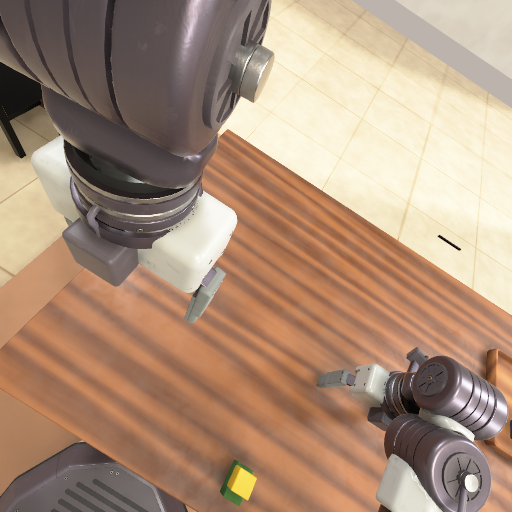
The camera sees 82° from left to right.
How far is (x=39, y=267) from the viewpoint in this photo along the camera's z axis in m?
1.192

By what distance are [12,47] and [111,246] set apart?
0.093 meters

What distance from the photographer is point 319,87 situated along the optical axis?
8.093 ft

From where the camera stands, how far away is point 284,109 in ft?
7.170

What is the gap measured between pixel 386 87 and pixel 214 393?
3.275 meters

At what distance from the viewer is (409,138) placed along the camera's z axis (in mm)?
2548

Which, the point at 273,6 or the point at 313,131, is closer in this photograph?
the point at 313,131

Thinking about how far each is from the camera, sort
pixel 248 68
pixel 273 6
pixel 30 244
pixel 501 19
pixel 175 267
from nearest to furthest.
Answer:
pixel 248 68 → pixel 175 267 → pixel 30 244 → pixel 273 6 → pixel 501 19

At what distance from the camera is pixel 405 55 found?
3.311m

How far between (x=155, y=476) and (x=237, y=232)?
0.442 meters

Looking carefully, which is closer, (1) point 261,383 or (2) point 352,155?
(1) point 261,383

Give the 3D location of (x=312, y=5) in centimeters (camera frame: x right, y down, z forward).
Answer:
(60.6, -268.5, 314.0)

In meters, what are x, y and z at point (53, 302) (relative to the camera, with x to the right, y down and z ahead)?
(-0.329, 0.075, 0.476)

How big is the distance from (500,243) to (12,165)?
3182 millimetres

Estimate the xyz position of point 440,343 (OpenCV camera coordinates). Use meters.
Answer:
(0.428, 0.203, 0.679)

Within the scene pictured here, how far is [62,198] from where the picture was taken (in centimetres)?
17.0

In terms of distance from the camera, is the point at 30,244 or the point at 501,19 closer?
the point at 30,244

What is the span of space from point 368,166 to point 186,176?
91.91 inches

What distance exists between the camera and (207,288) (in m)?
0.212

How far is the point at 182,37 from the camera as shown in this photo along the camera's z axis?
64mm

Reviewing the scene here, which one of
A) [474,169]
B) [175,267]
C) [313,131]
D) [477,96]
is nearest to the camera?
[175,267]

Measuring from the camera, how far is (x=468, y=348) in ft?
2.291

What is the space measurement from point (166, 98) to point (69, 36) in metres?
0.026
